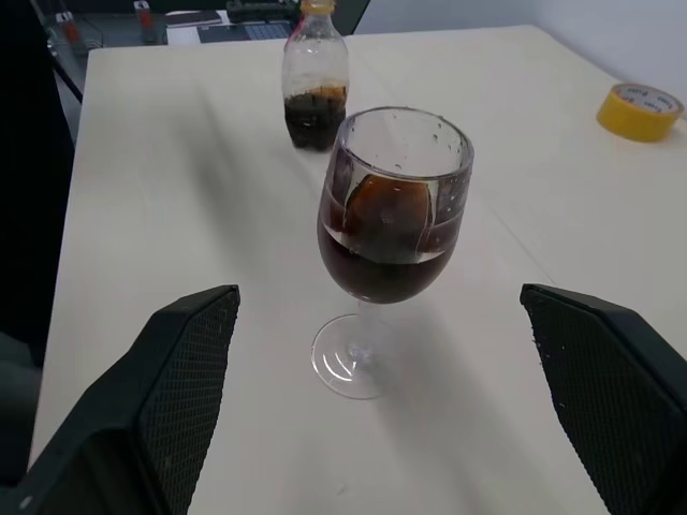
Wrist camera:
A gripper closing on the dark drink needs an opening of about 63 millimeters.
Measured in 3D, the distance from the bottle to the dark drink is 281 millimeters.
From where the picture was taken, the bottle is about 407 millimeters away.
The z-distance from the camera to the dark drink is 187 millimeters.
